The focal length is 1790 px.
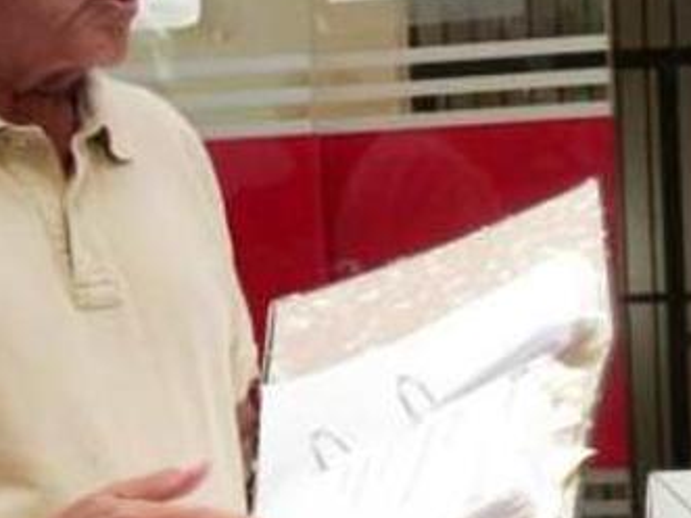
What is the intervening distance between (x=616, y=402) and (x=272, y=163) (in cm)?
63

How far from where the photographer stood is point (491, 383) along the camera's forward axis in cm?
121

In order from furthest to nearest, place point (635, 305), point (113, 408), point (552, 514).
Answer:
point (635, 305)
point (113, 408)
point (552, 514)

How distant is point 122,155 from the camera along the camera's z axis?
1404mm

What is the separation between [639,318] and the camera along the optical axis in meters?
7.18

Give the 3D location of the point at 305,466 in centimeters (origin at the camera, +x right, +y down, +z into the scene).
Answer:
(-3, 15, 126)

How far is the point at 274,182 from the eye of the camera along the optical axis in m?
2.70

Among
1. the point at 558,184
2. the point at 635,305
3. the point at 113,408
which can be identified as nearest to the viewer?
the point at 113,408

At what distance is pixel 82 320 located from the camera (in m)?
1.28

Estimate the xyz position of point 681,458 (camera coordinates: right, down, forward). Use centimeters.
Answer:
(129, 76, 683)

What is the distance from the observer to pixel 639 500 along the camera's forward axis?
2916 millimetres

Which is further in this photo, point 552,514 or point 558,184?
point 558,184

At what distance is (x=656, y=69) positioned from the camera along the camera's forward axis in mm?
7360

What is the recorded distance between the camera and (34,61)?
130 centimetres

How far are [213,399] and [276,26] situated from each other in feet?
4.58

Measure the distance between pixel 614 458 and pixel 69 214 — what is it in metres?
1.54

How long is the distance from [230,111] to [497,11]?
430 millimetres

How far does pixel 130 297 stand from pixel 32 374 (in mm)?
112

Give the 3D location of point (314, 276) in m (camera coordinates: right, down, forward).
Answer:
(-0.05, 0.03, 2.73)

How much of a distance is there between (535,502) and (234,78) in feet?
5.62

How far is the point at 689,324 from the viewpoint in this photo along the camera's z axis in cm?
727

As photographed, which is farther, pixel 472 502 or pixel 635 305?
pixel 635 305

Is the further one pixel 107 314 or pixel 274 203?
pixel 274 203
